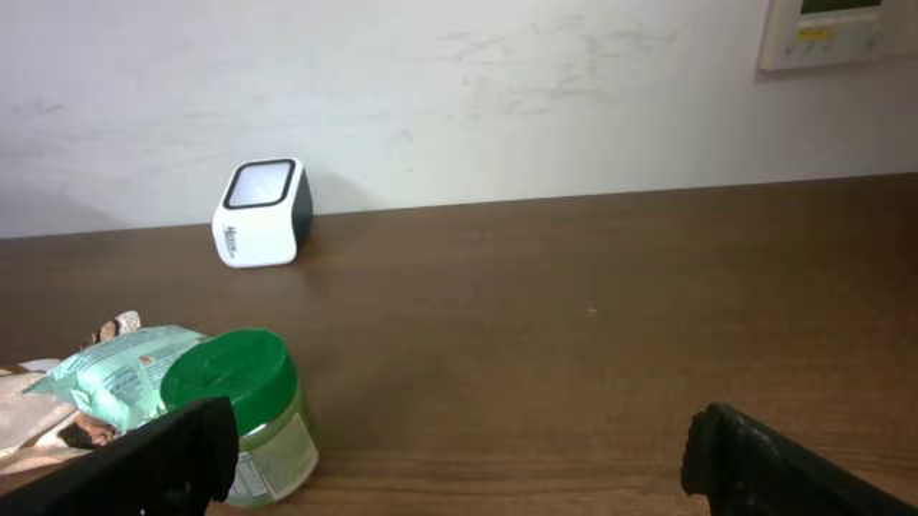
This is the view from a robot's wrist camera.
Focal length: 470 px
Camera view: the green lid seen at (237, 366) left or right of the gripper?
Left.
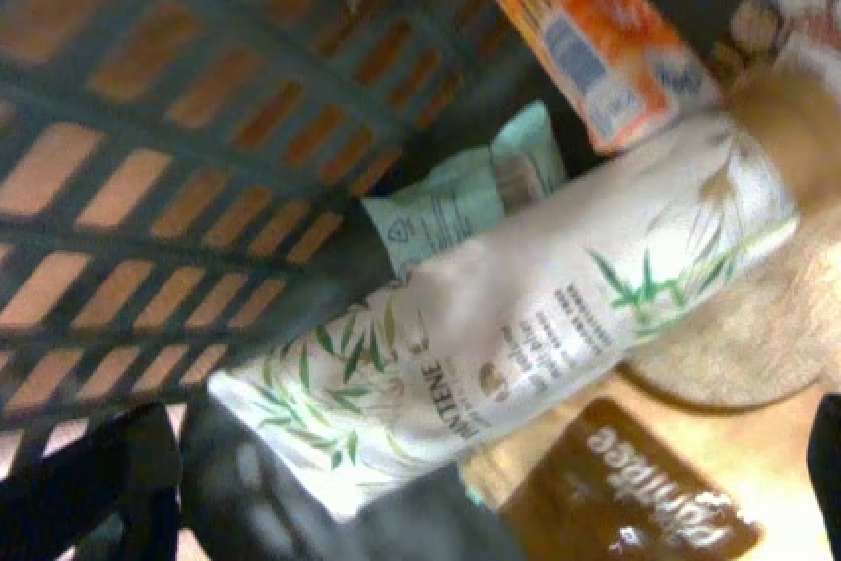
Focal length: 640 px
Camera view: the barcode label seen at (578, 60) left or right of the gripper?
Right.
